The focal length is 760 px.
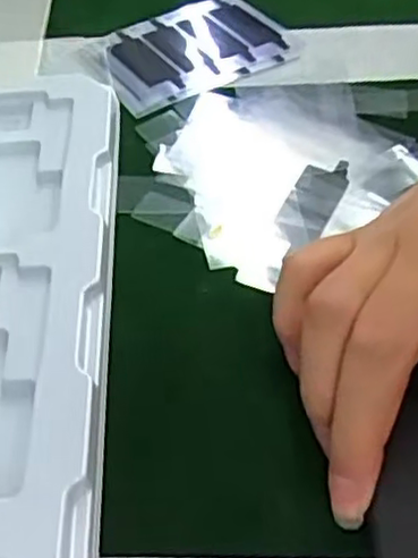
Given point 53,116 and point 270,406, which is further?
point 53,116

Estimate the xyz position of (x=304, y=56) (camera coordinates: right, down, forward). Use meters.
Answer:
(0.047, -0.111, 0.376)

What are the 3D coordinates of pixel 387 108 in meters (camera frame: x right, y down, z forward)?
(0.083, -0.080, 0.355)

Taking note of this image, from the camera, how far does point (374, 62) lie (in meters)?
0.38

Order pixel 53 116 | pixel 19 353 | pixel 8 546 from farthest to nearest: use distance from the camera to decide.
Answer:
pixel 53 116 → pixel 19 353 → pixel 8 546

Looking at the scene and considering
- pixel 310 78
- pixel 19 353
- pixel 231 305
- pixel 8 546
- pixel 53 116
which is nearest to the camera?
pixel 8 546

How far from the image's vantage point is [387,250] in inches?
9.10

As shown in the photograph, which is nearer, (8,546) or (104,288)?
(8,546)

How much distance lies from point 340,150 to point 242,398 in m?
0.13

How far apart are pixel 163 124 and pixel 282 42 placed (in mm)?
92

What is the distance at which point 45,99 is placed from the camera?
0.33m

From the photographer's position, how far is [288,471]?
0.783 ft

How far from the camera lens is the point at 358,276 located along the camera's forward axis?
8.93 inches

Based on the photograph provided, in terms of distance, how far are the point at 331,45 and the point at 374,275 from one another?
0.20 m

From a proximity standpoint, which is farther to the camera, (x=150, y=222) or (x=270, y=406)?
(x=150, y=222)

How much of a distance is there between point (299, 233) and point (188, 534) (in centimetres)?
12.3

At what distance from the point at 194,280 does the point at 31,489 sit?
4.20 inches

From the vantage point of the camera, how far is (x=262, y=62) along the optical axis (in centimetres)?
37.5

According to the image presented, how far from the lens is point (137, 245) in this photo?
0.971ft

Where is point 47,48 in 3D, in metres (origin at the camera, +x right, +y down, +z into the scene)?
(-0.084, -0.121, 0.383)

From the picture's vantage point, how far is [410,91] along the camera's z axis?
36.4 cm

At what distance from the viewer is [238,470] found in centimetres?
24.1

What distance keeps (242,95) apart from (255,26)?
0.06 m
